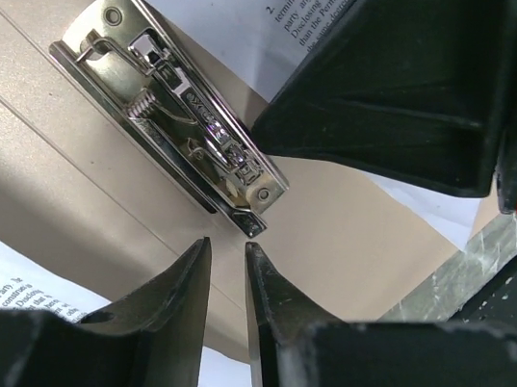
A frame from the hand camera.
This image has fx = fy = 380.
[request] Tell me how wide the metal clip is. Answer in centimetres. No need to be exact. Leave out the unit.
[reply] 3
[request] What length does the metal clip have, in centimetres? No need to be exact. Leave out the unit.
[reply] 10
